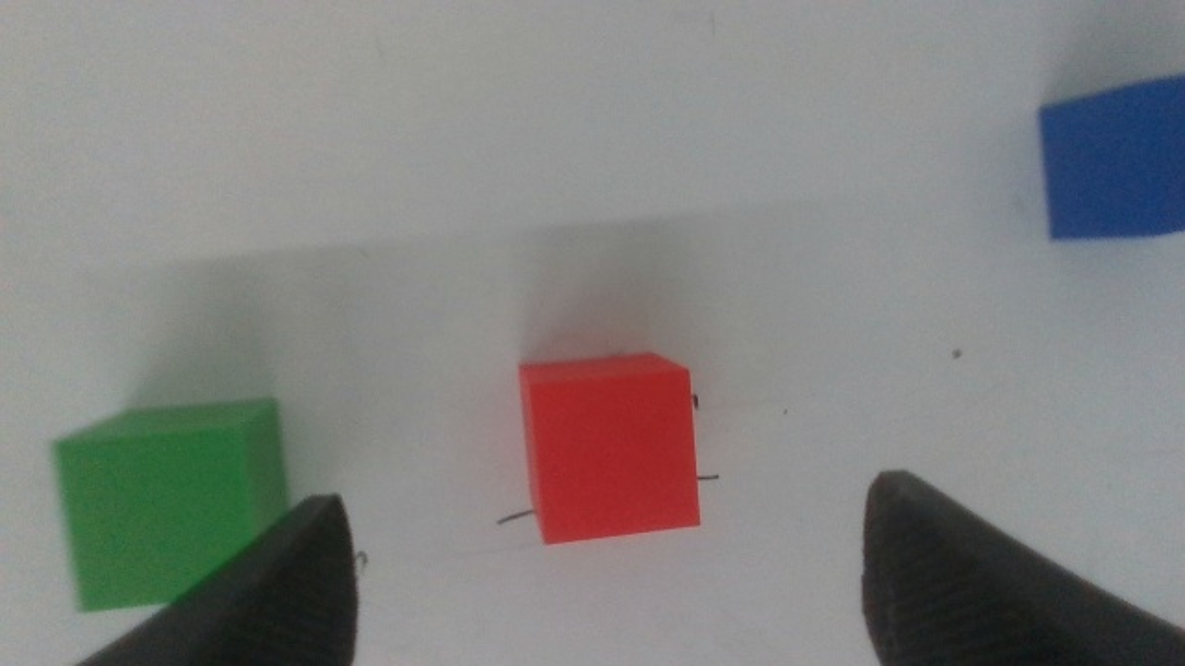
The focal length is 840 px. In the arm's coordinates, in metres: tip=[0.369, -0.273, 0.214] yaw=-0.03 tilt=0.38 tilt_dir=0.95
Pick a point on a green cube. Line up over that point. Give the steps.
Green cube: pixel (173, 500)
Where the gripper would land: (496, 400)
Offset right in the picture ≈ -0.094 m
Offset up in the picture ≈ -0.017 m
Picture right, in the arm's axes = (cos(yaw), sin(yaw)) = (cos(-0.03), sin(-0.03)) = (1.000, -0.030)
Picture up, in the arm's axes = (-sin(yaw), cos(yaw)) = (0.030, 1.000)
Move = offset right × picture right + offset up × picture up = -0.094 × (1.000, -0.030) + (-0.017) × (0.030, 1.000) = (-0.095, -0.014) m
Goal = tip + move = (0.369, -0.273) + (-0.095, -0.014) = (0.274, -0.287) m
Distance to move = √((-0.095)² + (-0.014)²) = 0.096 m
Already lined up (within 0.02 m)? 0.096 ≥ 0.02, so no
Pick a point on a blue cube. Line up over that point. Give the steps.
Blue cube: pixel (1111, 156)
Where the gripper would land: (496, 400)
Offset right in the picture ≈ 0.217 m
Offset up in the picture ≈ 0.079 m
Picture right, in the arm's axes = (cos(yaw), sin(yaw)) = (cos(-0.03), sin(-0.03)) = (1.000, -0.030)
Picture up, in the arm's axes = (-sin(yaw), cos(yaw)) = (0.030, 1.000)
Move = offset right × picture right + offset up × picture up = 0.217 × (1.000, -0.030) + 0.079 × (0.030, 1.000) = (0.219, 0.072) m
Goal = tip + move = (0.369, -0.273) + (0.219, 0.072) = (0.588, -0.201) m
Distance to move = √(0.219² + 0.072²) = 0.231 m
Already lined up (within 0.02 m)? 0.231 ≥ 0.02, so no
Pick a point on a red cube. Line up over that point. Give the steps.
Red cube: pixel (610, 444)
Where the gripper would land: (496, 400)
Offset right in the picture ≈ 0.026 m
Offset up in the picture ≈ -0.006 m
Picture right, in the arm's axes = (cos(yaw), sin(yaw)) = (cos(-0.03), sin(-0.03)) = (1.000, -0.030)
Picture up, in the arm's axes = (-sin(yaw), cos(yaw)) = (0.030, 1.000)
Move = offset right × picture right + offset up × picture up = 0.026 × (1.000, -0.030) + (-0.006) × (0.030, 1.000) = (0.026, -0.007) m
Goal = tip + move = (0.369, -0.273) + (0.026, -0.007) = (0.395, -0.280) m
Distance to move = √(0.026² + (-0.007)²) = 0.027 m
Already lined up (within 0.02 m)? 0.027 ≥ 0.02, so no
